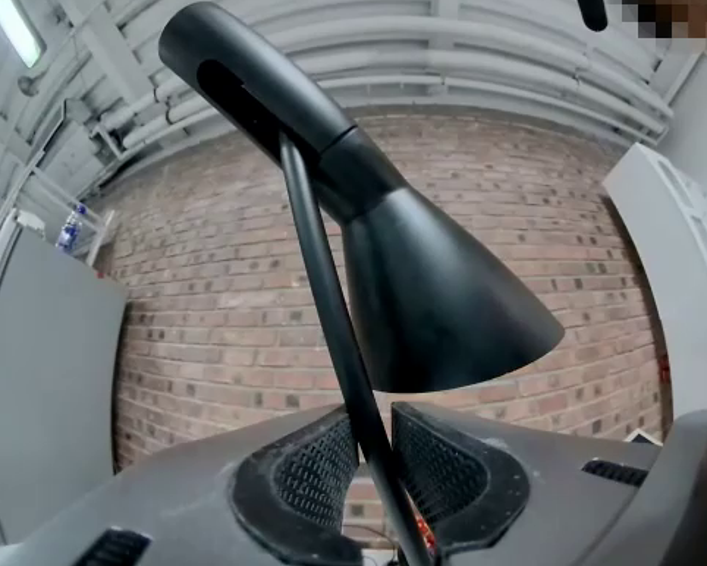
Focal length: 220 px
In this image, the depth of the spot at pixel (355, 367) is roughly 3.7in.
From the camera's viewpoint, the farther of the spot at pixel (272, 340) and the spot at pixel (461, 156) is the spot at pixel (461, 156).
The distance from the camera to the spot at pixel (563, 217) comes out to 24.4in.
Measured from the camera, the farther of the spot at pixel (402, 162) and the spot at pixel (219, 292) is the spot at pixel (402, 162).
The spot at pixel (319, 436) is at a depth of 2.8in.
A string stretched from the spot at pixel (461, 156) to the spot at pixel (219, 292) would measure 41.0in.
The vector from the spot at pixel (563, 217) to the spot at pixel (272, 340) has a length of 43.4in.
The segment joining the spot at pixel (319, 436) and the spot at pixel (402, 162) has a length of 36.3in.
